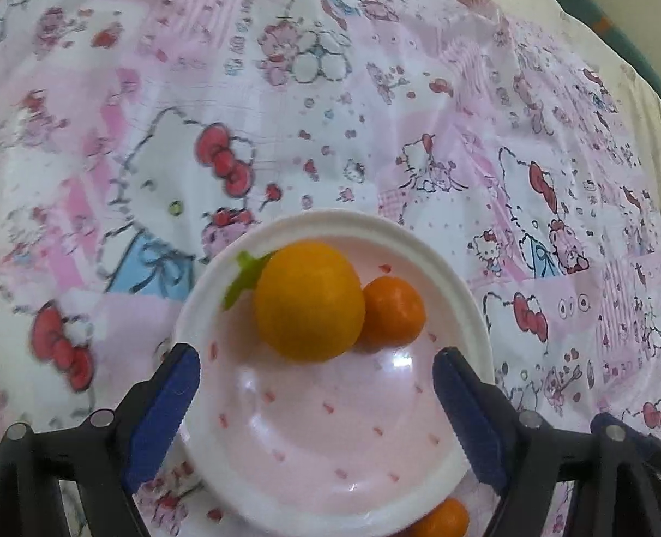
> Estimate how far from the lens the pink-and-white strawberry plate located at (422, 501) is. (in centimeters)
That's 16.2 centimeters.
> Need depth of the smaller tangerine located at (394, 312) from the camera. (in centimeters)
19.0 centimeters from the camera.
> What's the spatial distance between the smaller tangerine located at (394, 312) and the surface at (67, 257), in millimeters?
Roughly 190 millimeters in a straight line.
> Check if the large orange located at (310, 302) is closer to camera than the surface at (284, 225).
Yes
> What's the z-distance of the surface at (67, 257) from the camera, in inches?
The depth is 5.7 inches.
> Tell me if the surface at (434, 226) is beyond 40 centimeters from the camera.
No
